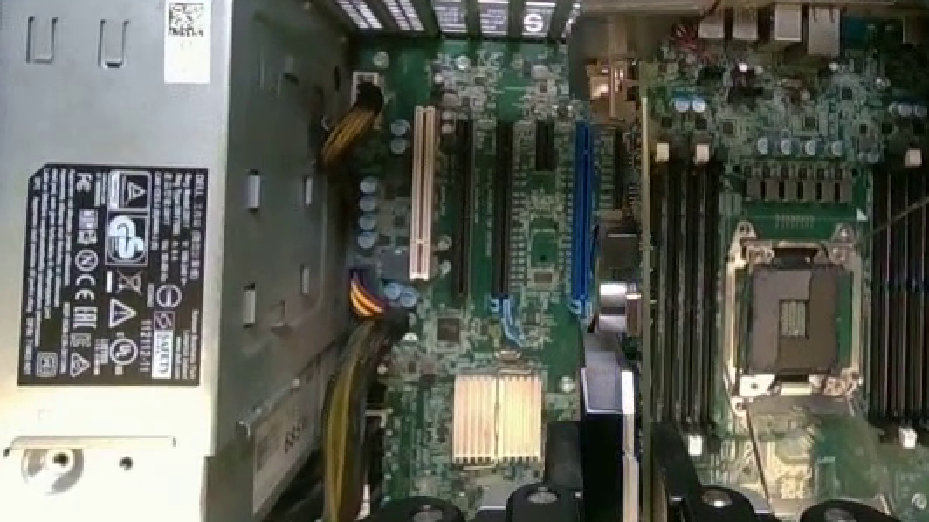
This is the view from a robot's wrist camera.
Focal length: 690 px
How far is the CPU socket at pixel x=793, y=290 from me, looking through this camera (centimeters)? 36.7 cm
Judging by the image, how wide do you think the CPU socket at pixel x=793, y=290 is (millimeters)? 76 mm
